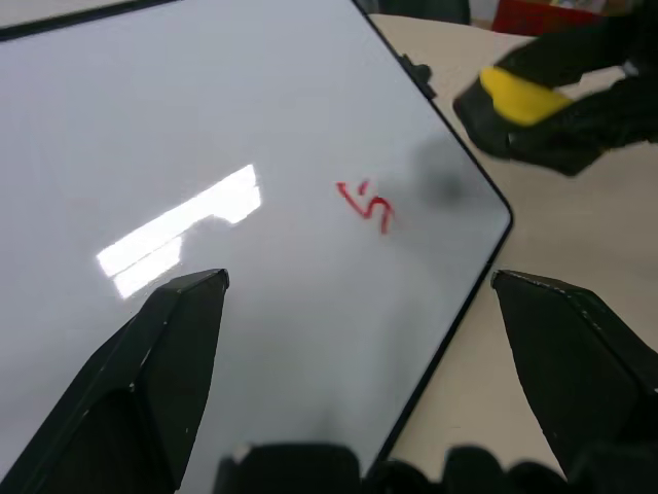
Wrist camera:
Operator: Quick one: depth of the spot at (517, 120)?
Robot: 15.4cm
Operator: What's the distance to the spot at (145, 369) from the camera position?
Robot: 6.0cm
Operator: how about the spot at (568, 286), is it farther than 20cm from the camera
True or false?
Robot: False
